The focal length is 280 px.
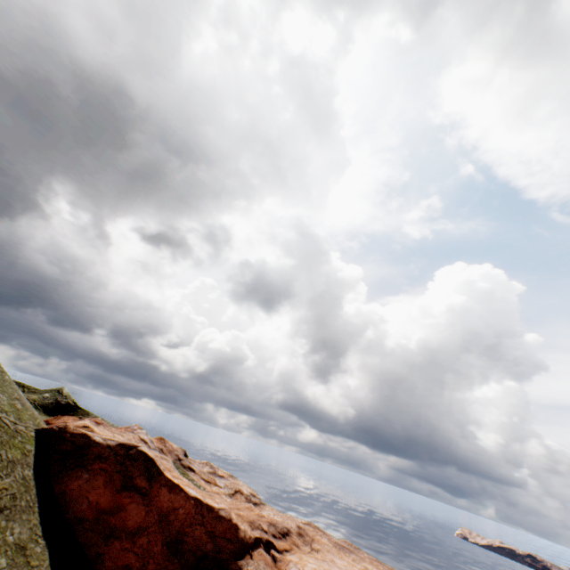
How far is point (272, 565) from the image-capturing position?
3147 cm

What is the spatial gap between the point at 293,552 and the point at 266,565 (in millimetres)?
6080

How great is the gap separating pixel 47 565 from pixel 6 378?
17573 mm

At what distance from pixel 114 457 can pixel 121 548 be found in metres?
7.21

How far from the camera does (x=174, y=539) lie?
26109 mm

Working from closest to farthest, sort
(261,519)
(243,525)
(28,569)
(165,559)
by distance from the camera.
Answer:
(28,569)
(165,559)
(243,525)
(261,519)

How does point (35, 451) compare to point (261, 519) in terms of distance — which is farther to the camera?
point (261, 519)

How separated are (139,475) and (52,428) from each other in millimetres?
9591

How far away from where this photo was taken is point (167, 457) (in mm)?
41469

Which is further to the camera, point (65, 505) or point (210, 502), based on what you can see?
point (210, 502)

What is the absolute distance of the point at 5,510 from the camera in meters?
20.0

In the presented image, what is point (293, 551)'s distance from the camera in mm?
34938

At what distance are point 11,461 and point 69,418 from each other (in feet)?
34.3

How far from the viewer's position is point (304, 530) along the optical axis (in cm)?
4100

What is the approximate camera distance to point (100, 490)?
25672mm

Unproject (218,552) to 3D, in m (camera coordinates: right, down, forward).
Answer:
(-6.66, 26.85, 28.59)

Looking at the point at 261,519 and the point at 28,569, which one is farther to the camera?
the point at 261,519

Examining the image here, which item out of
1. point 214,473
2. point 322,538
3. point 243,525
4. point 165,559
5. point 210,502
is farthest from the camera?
point 214,473

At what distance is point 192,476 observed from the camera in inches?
1714

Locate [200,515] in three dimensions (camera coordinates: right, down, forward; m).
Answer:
(-8.44, 23.10, 28.59)

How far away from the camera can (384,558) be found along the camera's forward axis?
77.3 metres

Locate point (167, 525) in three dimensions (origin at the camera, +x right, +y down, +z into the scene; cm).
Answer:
(-1084, 2230, 2638)

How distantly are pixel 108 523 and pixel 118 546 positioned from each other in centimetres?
207
